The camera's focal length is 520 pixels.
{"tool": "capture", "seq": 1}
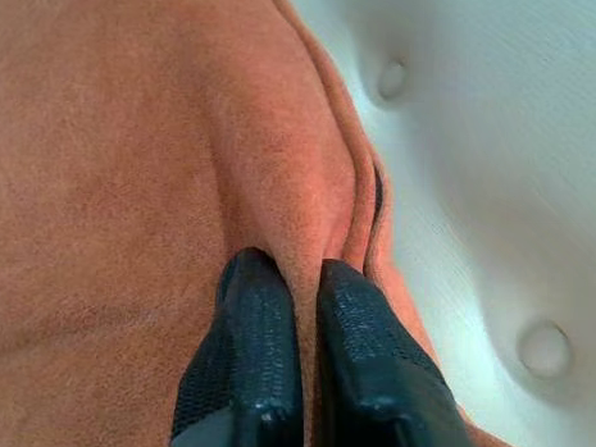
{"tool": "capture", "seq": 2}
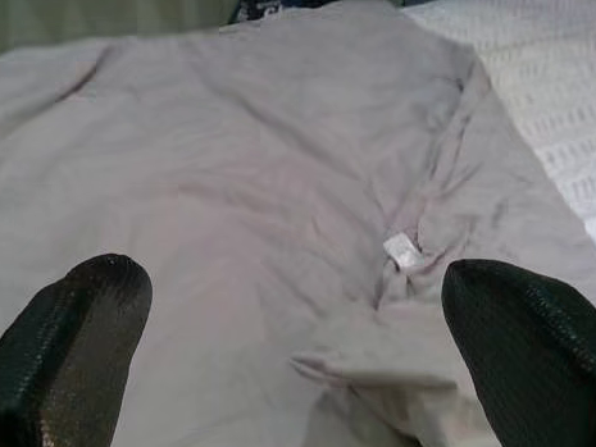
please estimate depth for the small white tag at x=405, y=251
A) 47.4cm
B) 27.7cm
A) 47.4cm
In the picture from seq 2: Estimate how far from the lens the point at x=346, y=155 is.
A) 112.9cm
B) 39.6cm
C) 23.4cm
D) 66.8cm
D) 66.8cm
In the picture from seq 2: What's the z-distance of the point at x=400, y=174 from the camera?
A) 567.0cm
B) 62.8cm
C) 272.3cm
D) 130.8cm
B) 62.8cm
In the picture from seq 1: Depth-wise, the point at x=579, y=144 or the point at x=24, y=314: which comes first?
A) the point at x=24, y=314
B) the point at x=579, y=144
A) the point at x=24, y=314
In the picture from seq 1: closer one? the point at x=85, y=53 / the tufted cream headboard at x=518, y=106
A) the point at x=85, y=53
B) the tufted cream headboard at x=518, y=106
A) the point at x=85, y=53
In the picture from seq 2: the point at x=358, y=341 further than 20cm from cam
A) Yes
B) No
A) Yes
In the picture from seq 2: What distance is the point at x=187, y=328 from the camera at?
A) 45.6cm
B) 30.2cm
A) 45.6cm
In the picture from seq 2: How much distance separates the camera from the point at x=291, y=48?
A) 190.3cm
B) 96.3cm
B) 96.3cm
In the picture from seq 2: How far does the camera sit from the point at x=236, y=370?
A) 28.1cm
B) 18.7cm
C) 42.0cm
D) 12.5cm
C) 42.0cm
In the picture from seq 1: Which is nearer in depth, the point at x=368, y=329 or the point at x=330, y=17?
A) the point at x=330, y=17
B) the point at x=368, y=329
B) the point at x=368, y=329
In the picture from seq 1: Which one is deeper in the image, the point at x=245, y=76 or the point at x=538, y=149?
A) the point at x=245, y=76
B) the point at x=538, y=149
B) the point at x=538, y=149
